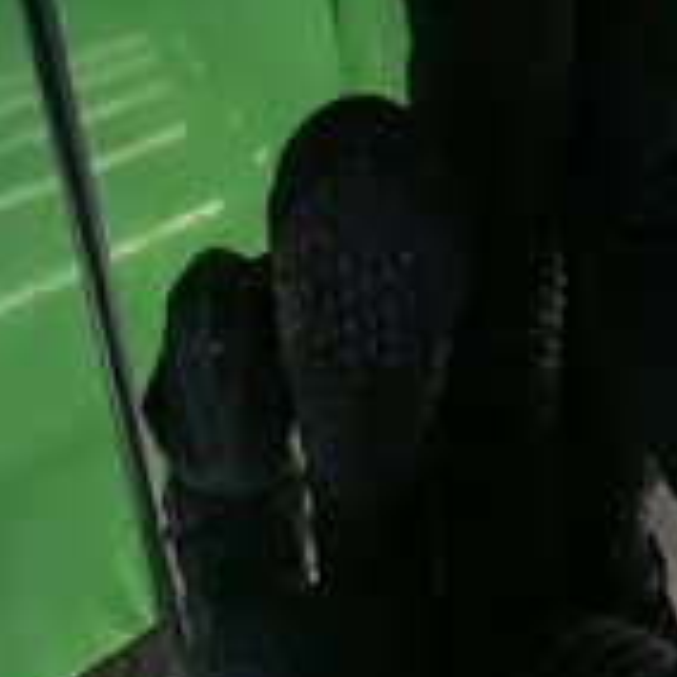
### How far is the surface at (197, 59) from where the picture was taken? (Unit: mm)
1188 mm

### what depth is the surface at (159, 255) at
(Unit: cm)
127.5 cm

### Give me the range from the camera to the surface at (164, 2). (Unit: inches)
44.8 in

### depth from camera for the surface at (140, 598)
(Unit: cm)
151.3 cm

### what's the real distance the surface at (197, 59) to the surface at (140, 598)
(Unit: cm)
81.3 cm

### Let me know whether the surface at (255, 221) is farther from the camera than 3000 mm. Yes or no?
no

